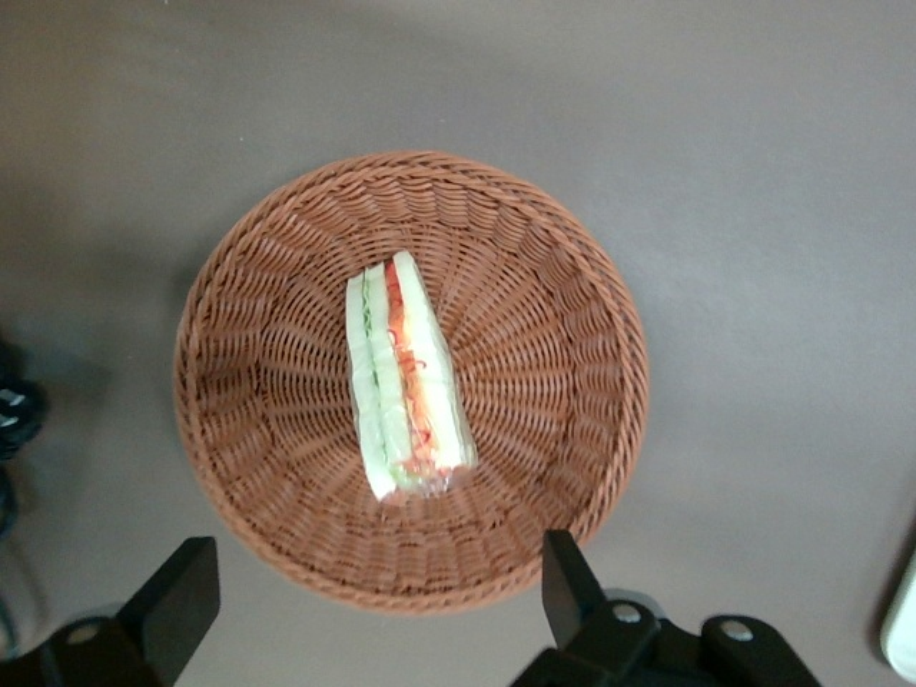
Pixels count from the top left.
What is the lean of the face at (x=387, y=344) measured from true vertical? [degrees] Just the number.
45
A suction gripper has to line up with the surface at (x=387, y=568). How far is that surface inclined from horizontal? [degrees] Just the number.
57
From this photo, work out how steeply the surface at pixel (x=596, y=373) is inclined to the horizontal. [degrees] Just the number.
63
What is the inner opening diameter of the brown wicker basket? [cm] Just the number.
27.3
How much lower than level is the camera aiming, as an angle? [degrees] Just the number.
81
